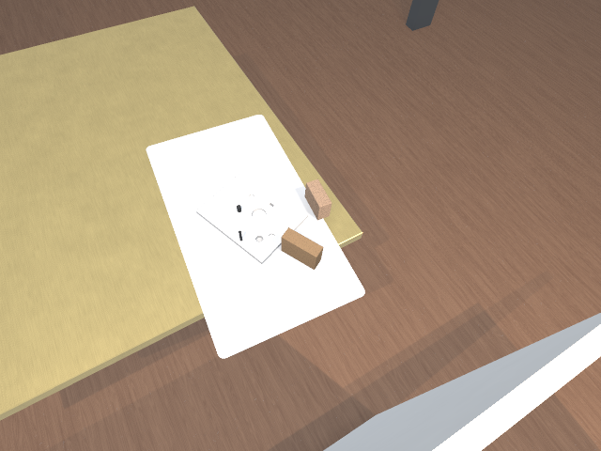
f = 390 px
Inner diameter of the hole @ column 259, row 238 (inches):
0.7 in
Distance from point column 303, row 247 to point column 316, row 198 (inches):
5.1 in
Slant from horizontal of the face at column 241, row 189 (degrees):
0°
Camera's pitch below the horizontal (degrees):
59°
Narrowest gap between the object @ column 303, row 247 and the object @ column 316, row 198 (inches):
3.3 in
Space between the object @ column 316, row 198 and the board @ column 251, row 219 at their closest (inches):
0.7 in
